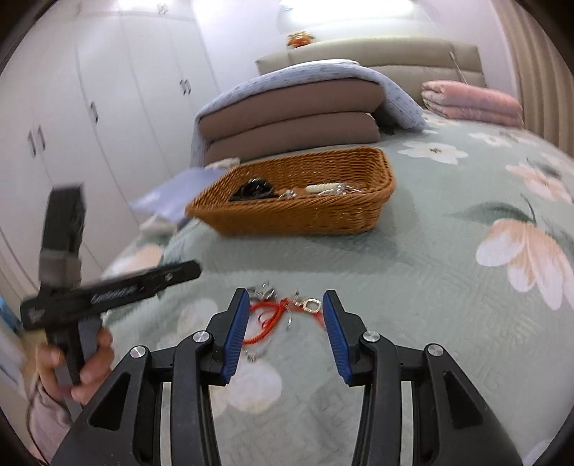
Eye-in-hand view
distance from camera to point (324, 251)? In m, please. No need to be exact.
It's roughly 0.25 m from the lens.

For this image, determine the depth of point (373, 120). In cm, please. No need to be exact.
Looks like 57 cm.

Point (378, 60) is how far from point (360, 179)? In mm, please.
Somewhere around 1536 mm.

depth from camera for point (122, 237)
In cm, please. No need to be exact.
Close to 98 cm.

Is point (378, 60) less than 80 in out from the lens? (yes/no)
yes

